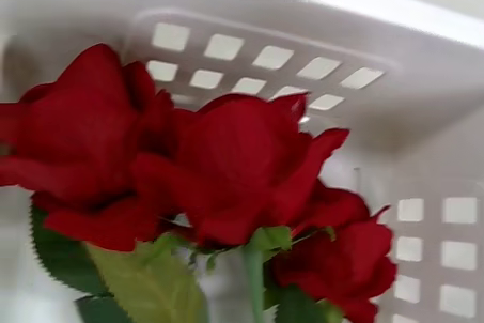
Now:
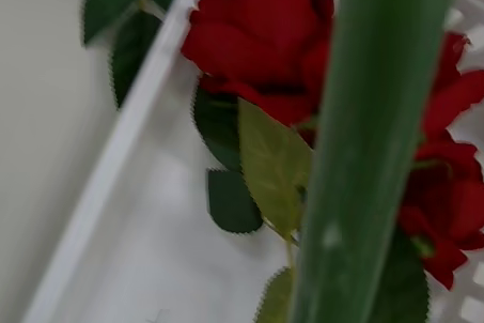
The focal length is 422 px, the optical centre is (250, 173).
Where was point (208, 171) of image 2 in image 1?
[78, 303]
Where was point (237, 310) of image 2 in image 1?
out of view
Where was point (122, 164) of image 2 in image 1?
out of view
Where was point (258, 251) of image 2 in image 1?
out of view
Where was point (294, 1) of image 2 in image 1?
[99, 99]
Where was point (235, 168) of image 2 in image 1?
[104, 293]
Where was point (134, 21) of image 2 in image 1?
out of view
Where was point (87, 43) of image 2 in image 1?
out of view
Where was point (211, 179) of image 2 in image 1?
[81, 311]
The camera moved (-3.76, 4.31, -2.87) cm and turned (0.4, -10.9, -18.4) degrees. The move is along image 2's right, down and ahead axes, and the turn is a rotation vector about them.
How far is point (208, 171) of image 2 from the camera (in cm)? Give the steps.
Same point in image 1: (78, 303)
Lens distortion: small
Without the rotation = (78, 303) rotated by (-0.4, 10.9, 18.4) degrees = (134, 253)
Parallax in y = 253 − 171 = 82 px
Pixels from centre = 253 − 173 = 80 px
Depth = (focal length × move down − pixels from centre × move ahead) / parallax = (422 × 4.31 − 80 × (-2.87)) / 82 = (1818.82 − (-229.6)) / 82 = 2048.42 / 82 = 25.0 cm
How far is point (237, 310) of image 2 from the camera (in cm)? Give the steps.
Same point in image 1: out of view, so can't triangulate
Depth by eye ≈ 27.0 cm
